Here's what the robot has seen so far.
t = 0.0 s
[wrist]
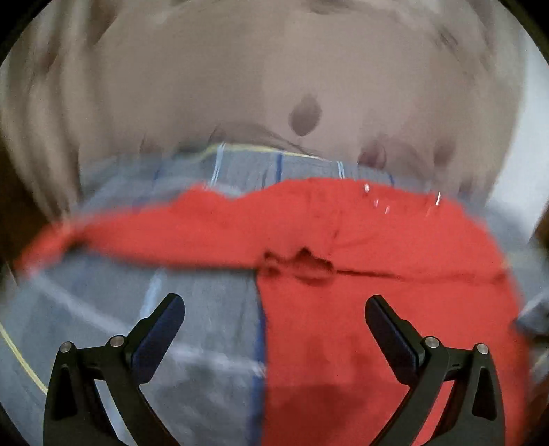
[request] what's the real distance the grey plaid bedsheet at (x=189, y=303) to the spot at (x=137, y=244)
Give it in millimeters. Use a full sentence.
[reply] The Euclidean distance from the grey plaid bedsheet at (x=189, y=303) to the spot at (x=137, y=244) measures 88mm.
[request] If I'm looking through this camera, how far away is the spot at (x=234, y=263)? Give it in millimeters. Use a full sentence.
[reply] From the look of it, the spot at (x=234, y=263) is 189mm from the camera.
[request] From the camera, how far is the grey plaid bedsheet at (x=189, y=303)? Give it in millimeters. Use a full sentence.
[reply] From the look of it, the grey plaid bedsheet at (x=189, y=303) is 170mm from the camera.
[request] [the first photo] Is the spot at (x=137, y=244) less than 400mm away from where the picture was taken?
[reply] yes
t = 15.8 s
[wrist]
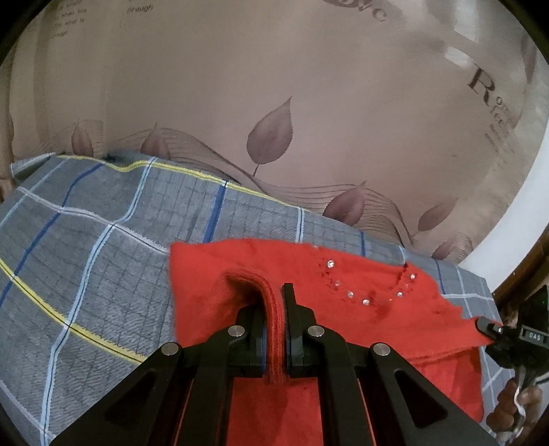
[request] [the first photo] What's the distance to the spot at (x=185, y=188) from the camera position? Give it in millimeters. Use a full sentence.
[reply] The camera sees the spot at (x=185, y=188) at a depth of 300mm.
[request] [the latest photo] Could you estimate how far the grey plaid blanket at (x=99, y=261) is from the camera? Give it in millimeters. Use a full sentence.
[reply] The distance from the camera to the grey plaid blanket at (x=99, y=261) is 145mm.
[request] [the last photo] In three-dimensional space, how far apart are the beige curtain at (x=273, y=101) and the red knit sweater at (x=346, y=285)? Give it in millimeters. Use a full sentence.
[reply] The beige curtain at (x=273, y=101) and the red knit sweater at (x=346, y=285) are 227mm apart.
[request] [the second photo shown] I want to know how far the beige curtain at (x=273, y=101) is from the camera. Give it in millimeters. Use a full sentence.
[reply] The beige curtain at (x=273, y=101) has a depth from the camera of 220mm.
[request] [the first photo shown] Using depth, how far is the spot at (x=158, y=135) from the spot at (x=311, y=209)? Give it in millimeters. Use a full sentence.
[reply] The distance from the spot at (x=158, y=135) to the spot at (x=311, y=209) is 336mm.
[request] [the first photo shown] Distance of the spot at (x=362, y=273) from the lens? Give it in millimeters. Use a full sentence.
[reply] The distance between the lens and the spot at (x=362, y=273) is 201mm.
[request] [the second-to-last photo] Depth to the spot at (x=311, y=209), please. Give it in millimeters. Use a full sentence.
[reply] Looking through the camera, the spot at (x=311, y=209) is about 260mm away.
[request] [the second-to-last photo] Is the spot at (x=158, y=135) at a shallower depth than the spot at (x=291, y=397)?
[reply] no
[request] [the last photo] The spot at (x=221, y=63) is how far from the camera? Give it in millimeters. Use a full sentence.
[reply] The spot at (x=221, y=63) is at a depth of 182mm.
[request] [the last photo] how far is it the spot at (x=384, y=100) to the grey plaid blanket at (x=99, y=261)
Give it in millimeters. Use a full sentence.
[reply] The direct distance between the spot at (x=384, y=100) and the grey plaid blanket at (x=99, y=261) works out to 344mm.
